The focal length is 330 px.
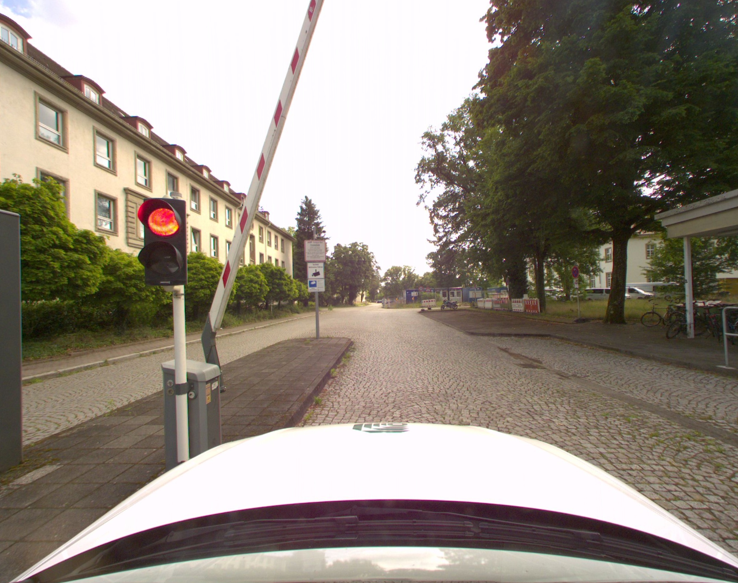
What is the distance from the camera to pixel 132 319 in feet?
57.1

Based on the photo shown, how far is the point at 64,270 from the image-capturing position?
9889 millimetres

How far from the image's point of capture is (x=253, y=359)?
318 inches

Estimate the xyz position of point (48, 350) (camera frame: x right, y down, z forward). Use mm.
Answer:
(-10163, 1871, 10806)

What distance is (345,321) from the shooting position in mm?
23298

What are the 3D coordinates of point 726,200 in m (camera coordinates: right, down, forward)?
(8.99, -2.25, 8.27)

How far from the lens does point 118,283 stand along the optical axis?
1312 cm

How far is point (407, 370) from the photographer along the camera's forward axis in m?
7.36

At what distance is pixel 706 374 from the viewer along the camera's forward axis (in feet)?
20.1

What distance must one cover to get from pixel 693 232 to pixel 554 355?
525 centimetres

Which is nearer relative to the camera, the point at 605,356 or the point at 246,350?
the point at 605,356

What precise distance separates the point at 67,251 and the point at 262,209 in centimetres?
1138

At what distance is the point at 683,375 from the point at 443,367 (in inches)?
177

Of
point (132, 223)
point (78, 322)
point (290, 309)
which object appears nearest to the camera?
point (78, 322)

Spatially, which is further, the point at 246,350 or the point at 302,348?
the point at 246,350

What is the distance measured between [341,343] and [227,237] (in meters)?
27.6

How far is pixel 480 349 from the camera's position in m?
10.6

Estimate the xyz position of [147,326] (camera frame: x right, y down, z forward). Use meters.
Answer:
(-11.49, 1.79, 17.61)

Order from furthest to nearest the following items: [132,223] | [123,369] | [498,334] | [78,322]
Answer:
[132,223] → [78,322] → [498,334] → [123,369]

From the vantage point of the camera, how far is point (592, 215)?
13.3m

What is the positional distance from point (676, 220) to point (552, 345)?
5.02 metres

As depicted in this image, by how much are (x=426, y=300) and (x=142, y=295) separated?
40.5 metres

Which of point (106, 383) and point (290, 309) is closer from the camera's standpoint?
point (106, 383)
